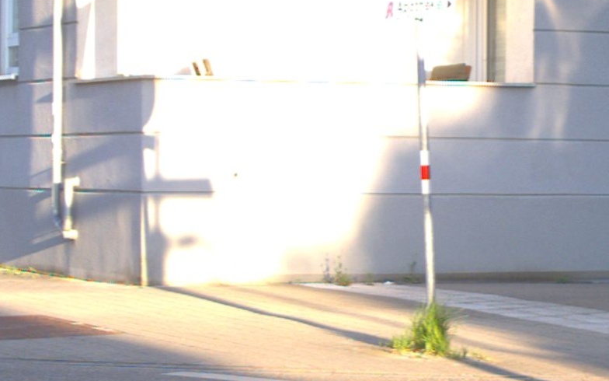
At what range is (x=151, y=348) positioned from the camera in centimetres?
1886

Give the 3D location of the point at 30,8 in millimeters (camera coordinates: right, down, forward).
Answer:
(-2701, -1791, 26301)

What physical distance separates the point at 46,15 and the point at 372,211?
3.99 m

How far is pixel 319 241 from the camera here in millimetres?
23236

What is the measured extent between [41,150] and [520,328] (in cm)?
686

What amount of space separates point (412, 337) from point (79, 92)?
5.75 metres

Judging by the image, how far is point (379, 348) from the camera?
18824 millimetres

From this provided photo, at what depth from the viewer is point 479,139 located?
2402 cm

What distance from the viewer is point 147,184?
75.0 ft

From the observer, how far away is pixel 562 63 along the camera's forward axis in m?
24.4

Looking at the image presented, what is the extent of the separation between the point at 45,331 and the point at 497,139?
5.58 meters

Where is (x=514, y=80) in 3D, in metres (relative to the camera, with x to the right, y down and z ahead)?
(2.03, -1.06, 25.74)

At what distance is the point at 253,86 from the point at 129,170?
194 cm

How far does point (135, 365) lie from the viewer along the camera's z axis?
58.2 feet

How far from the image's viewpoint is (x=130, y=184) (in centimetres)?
2330

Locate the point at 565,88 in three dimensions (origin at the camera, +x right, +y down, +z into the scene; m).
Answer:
(2.40, -0.93, 24.45)

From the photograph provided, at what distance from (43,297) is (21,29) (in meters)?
4.02

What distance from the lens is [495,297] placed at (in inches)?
929
